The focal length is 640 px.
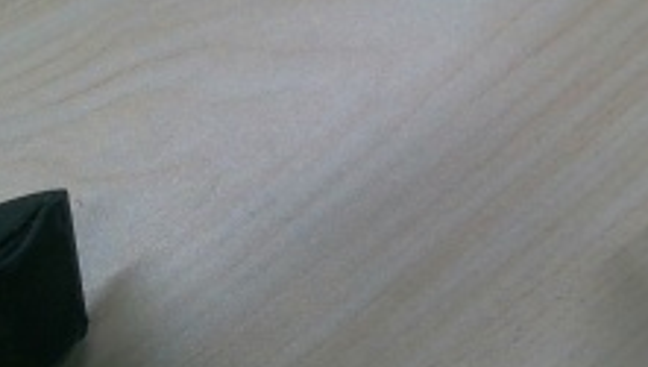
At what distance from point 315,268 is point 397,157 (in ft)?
0.08

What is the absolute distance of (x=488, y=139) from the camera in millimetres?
112

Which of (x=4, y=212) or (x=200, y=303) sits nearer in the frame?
(x=4, y=212)

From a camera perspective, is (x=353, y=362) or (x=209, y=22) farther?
(x=209, y=22)

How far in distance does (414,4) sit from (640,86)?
4.5 cm

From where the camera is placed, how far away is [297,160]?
0.11m

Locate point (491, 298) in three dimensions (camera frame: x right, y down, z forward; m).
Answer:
(0.026, 0.018, 0.100)

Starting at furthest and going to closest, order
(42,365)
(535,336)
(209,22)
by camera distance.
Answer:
(209,22) → (535,336) → (42,365)

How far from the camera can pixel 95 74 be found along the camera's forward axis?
0.394ft

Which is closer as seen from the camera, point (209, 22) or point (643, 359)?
point (643, 359)

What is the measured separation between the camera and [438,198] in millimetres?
108

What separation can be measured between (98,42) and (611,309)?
103 millimetres

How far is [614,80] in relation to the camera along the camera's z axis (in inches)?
4.55

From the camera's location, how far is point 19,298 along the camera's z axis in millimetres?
72

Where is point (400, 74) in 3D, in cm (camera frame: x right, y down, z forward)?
(1.4, -2.0, 11.8)

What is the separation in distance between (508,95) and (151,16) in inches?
2.77

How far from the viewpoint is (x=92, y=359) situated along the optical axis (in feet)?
0.32

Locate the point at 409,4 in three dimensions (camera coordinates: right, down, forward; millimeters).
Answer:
(17, -35, 125)

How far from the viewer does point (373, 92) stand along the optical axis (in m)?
0.12

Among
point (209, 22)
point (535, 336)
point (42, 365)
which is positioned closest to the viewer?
point (42, 365)

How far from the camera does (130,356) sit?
9.8cm

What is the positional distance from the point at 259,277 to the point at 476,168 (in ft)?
0.14
